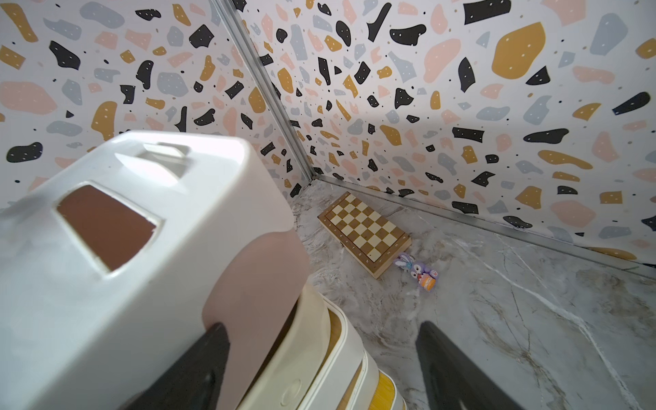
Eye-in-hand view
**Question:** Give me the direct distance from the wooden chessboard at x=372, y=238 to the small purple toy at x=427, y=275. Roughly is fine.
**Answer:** Roughly 6 inches in a straight line.

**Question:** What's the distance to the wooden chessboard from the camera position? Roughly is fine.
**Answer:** Maybe 22 inches.

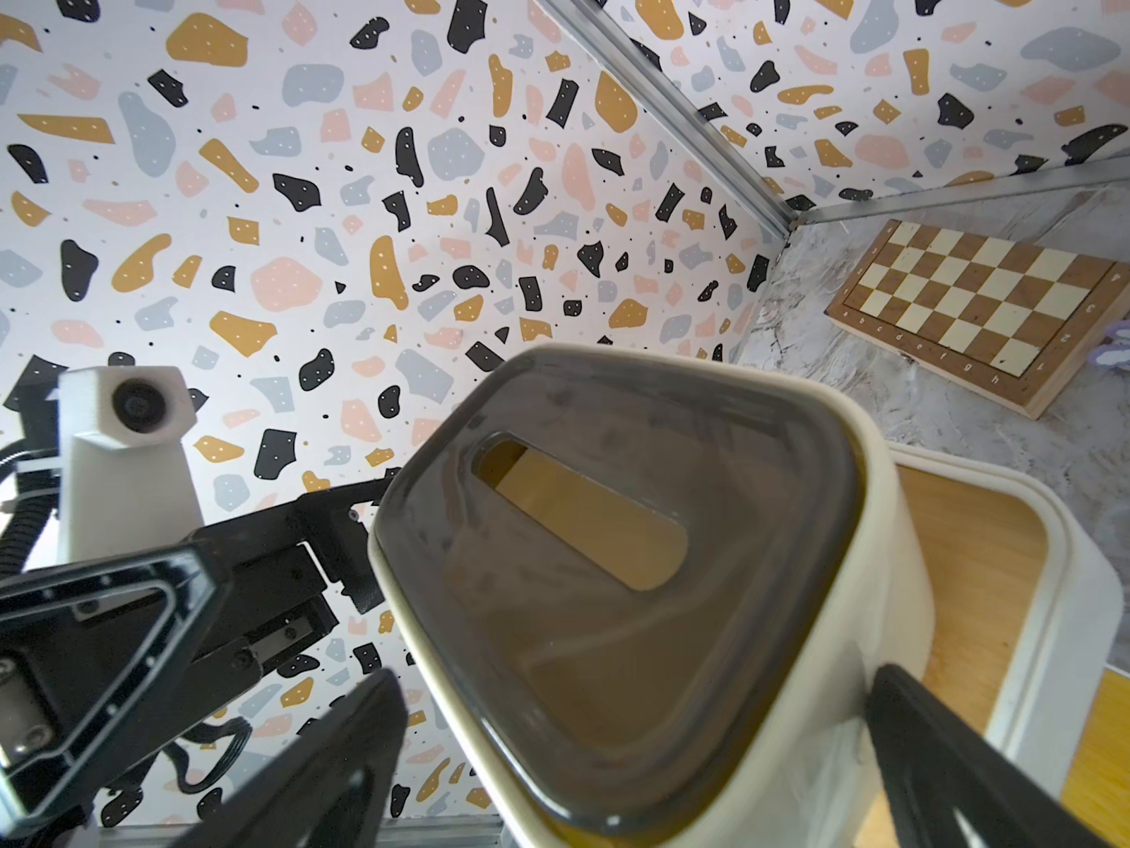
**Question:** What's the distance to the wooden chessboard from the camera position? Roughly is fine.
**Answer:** Maybe 16 inches.

